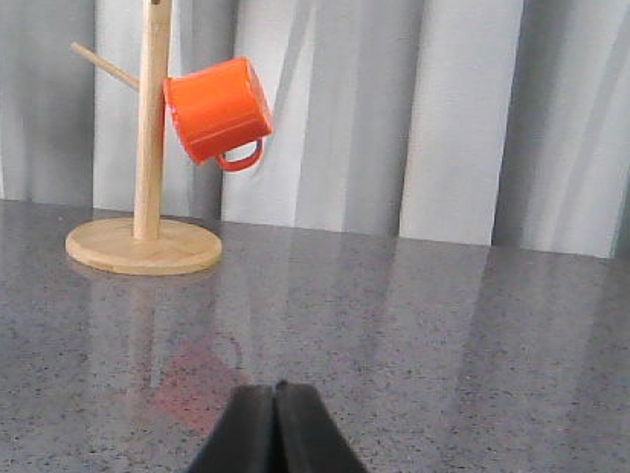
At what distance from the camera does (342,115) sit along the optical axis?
2.426 feet

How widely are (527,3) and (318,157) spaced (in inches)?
9.50

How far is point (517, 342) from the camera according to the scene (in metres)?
0.542

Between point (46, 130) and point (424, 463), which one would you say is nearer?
point (424, 463)

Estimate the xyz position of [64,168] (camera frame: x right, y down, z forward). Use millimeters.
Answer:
(-261, -71, 773)

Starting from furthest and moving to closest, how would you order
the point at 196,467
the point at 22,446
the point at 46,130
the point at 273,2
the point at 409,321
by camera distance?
the point at 46,130 > the point at 273,2 > the point at 409,321 > the point at 22,446 > the point at 196,467

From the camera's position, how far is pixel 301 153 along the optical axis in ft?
2.414

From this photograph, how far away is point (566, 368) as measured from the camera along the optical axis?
510 millimetres

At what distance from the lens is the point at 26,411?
1.230 ft

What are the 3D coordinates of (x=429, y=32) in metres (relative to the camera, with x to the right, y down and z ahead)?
(0.107, -0.192, 0.727)

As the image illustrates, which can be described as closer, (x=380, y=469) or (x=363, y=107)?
(x=380, y=469)

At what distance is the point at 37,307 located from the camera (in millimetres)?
501

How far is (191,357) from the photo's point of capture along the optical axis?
1.499 ft

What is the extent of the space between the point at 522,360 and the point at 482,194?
0.278m

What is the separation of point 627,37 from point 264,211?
376 mm

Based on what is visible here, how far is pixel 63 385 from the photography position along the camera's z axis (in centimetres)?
40.5

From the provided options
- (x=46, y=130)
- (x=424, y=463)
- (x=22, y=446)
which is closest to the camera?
(x=22, y=446)

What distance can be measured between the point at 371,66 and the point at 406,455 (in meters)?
0.452

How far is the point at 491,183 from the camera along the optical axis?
0.756 metres

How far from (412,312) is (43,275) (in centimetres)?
28.3

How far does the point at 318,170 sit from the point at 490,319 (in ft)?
0.815

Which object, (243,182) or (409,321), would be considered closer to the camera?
(409,321)

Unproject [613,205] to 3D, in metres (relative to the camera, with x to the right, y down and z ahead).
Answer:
(0.298, -0.031, 0.778)
